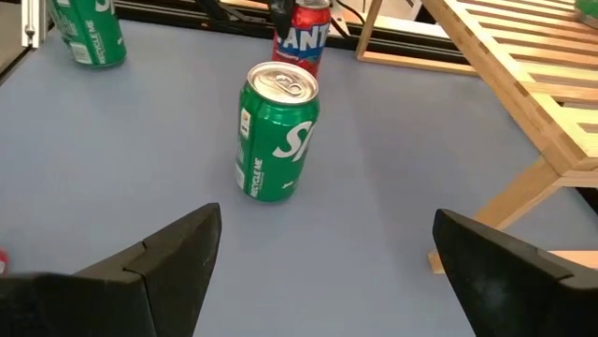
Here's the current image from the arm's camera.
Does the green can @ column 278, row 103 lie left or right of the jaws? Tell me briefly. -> Left.
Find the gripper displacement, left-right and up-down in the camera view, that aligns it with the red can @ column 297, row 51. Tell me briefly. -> I'd say 0.017 metres left and 0.062 metres up.
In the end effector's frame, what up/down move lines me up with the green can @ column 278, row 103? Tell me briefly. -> It's 0.024 metres up.
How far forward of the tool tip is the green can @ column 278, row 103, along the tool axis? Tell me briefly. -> 0.126 metres from the fingertips.
